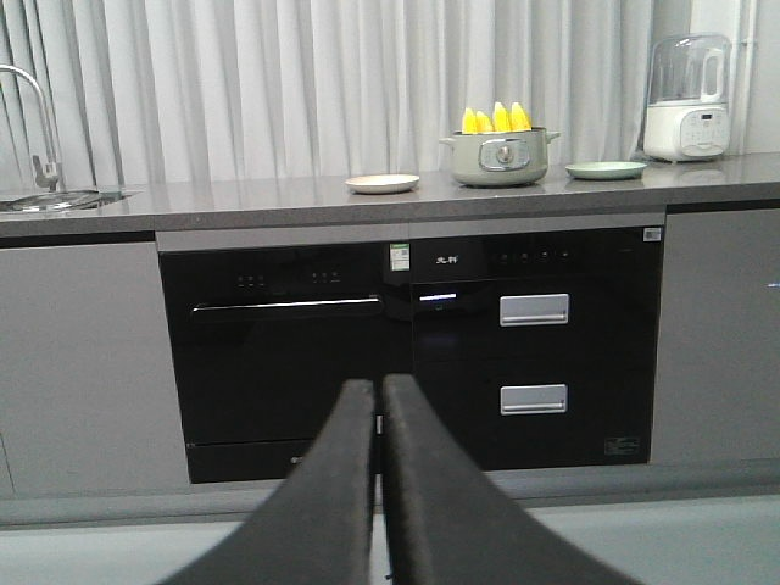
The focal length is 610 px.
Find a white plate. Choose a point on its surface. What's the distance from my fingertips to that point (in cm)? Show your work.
Where the fingertips would meet: at (376, 418), depth ≈ 12.0 cm
White plate: at (372, 183), depth ≈ 159.3 cm
Ahead = object depth - fingertip depth = 159.3 - 12.0 = 147.3 cm
Right of the fingertips ≈ -0.9 cm
Down from the fingertips ≈ -25.0 cm
Straight-line distance = √(ahead² + right² + down²) = √(147.3² + (-0.9)² + (-25.0)²) = 149.4 cm
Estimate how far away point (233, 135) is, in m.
1.97
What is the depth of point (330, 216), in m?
1.37
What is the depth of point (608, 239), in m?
1.40
